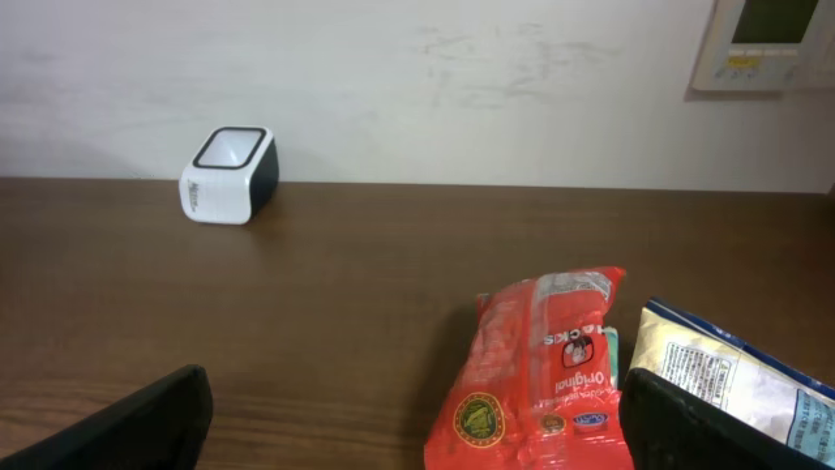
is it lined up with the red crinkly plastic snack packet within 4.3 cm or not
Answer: no
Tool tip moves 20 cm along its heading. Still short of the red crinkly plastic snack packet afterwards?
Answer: no
